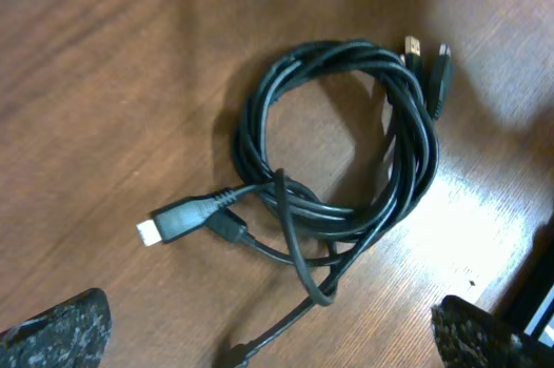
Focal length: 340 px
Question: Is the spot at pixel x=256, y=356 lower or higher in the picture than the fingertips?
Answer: Lower.

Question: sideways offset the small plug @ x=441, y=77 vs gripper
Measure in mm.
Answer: 109 mm right.

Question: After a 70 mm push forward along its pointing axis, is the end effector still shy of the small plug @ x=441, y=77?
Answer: Yep.

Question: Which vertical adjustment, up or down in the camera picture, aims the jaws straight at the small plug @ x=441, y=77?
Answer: Up.

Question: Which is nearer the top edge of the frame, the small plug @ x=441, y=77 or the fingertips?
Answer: The small plug @ x=441, y=77.

